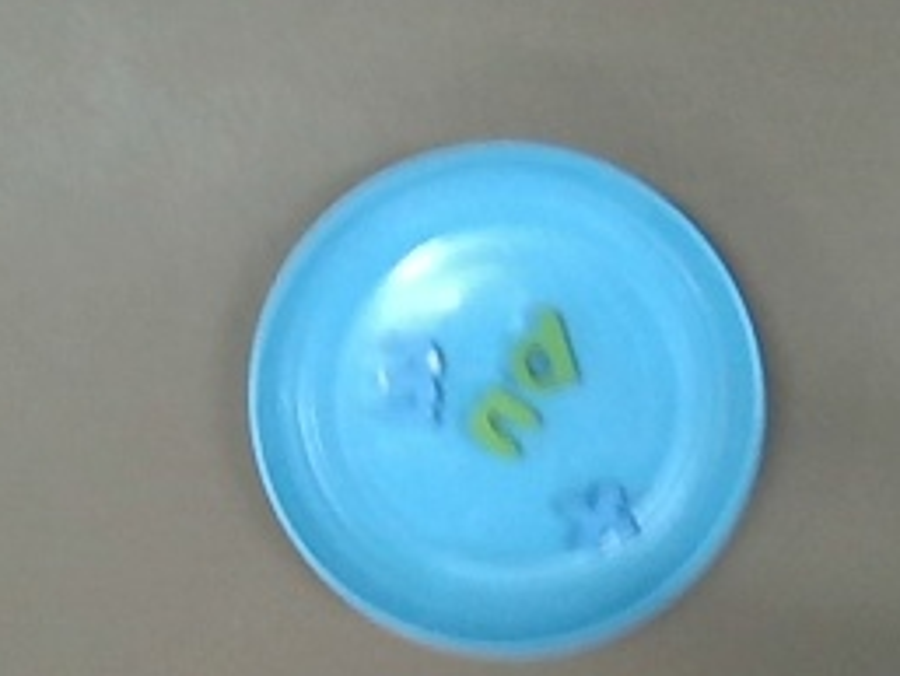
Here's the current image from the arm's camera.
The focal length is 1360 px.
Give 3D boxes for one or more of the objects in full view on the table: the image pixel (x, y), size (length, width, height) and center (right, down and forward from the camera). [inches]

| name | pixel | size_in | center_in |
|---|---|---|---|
| blue plate | [509, 401] | [7.8, 7.7, 0.8] | [0.8, 1.0, 21.4] |

